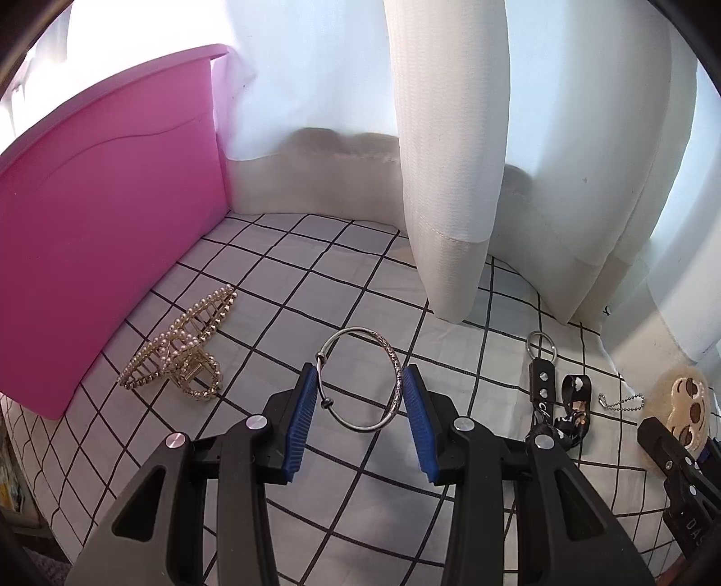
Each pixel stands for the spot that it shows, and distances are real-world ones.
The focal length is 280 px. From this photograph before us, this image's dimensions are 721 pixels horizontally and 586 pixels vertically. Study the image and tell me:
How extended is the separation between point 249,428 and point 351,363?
0.331ft

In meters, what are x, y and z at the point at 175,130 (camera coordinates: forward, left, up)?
(0.153, 0.150, 0.138)

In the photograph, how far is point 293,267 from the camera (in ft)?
0.72

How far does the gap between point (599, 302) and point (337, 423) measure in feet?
0.73

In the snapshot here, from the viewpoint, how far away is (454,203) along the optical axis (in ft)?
0.41

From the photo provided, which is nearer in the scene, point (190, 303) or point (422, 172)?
point (422, 172)

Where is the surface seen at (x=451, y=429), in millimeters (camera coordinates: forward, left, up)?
(73, -27, -38)

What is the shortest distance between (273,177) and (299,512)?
0.891 feet

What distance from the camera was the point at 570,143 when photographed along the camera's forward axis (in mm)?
116

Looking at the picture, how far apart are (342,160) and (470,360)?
19.5cm

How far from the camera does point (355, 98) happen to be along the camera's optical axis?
18.3 centimetres

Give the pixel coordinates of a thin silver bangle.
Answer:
(396, 361)

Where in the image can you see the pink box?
(103, 217)

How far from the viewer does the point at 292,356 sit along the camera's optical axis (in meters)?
0.17

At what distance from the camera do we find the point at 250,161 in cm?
22.8

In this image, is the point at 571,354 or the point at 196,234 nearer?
the point at 571,354

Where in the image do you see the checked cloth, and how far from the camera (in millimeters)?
[315, 275], 213 millimeters

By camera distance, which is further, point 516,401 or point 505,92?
point 516,401

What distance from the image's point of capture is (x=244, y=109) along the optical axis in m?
0.18

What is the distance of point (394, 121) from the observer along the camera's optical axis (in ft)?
0.62
